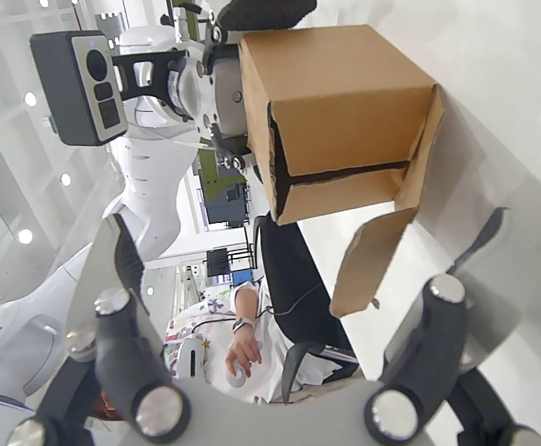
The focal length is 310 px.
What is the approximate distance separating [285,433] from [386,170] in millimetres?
120

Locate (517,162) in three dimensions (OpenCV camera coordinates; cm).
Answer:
(8.5, -2.0, 9.5)

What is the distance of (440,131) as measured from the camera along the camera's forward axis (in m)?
0.132

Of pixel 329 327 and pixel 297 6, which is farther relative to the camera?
pixel 329 327

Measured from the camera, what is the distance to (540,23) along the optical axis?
0.247 ft

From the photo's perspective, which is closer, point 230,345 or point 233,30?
point 233,30

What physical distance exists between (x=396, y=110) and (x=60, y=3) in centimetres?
662.5

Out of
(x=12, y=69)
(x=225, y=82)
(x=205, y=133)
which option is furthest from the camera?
(x=12, y=69)

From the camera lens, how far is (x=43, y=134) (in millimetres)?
4552

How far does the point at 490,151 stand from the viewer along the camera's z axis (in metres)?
0.106

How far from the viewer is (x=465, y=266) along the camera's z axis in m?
0.080

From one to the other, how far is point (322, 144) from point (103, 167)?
635.7cm

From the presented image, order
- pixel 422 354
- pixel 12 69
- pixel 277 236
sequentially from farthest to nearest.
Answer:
pixel 12 69 → pixel 277 236 → pixel 422 354

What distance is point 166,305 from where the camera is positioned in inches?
206.79

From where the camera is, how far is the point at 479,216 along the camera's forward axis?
119 millimetres

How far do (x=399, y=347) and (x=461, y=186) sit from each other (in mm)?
88

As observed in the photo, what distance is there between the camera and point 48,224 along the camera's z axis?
4566mm

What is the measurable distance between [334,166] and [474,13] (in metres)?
0.079

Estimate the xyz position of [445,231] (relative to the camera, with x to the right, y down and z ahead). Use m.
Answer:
(0.086, 0.004, 0.145)

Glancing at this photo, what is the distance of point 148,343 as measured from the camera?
78mm

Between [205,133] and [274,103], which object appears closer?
[274,103]

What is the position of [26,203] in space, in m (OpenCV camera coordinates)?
(-3.278, -0.269, 4.258)

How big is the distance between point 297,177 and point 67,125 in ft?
0.450
